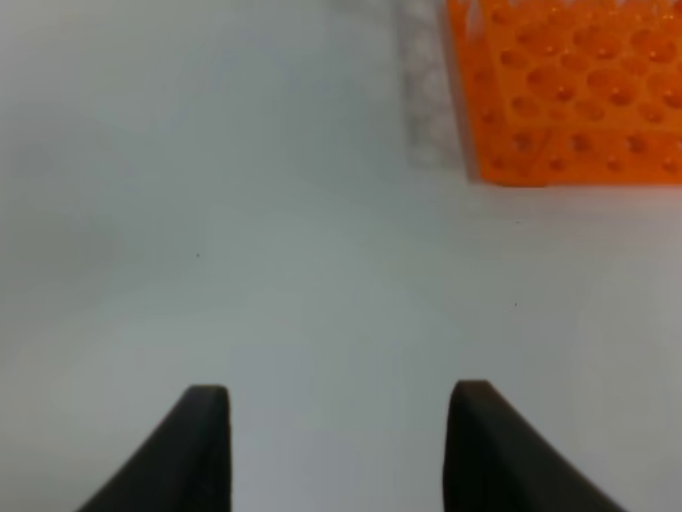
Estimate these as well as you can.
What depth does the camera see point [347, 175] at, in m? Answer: 0.467 m
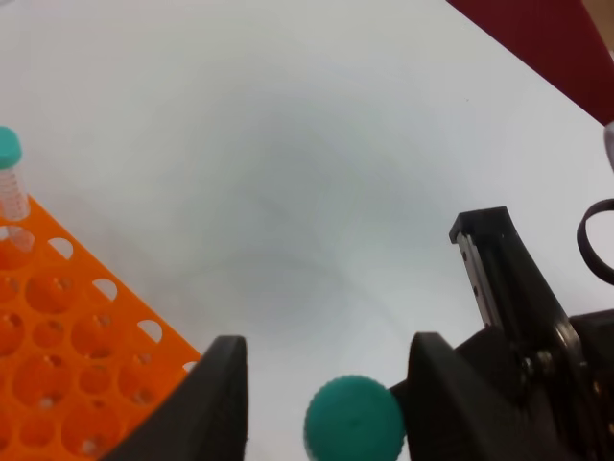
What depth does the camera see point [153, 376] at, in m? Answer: 0.322 m
